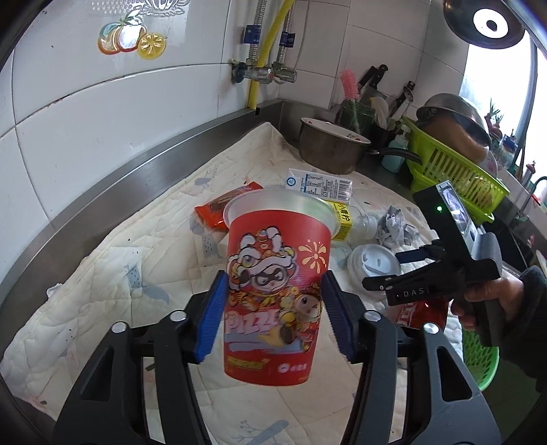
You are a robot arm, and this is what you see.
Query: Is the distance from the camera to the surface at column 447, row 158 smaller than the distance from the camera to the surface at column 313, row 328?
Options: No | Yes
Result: No
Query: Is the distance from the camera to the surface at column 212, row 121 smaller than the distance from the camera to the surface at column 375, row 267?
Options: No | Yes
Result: No
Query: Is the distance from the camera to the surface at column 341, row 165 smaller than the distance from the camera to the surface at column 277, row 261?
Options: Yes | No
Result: No
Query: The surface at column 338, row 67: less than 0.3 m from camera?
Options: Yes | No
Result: No
